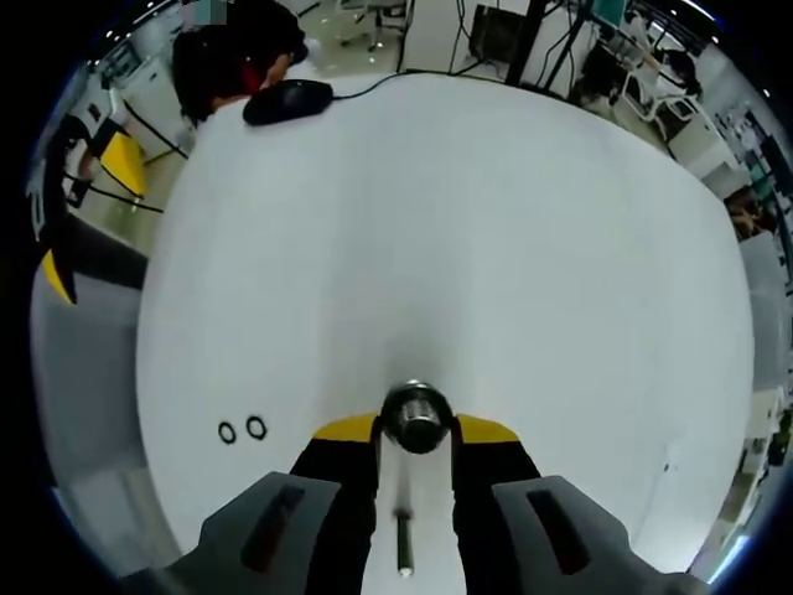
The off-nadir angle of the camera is 13°.
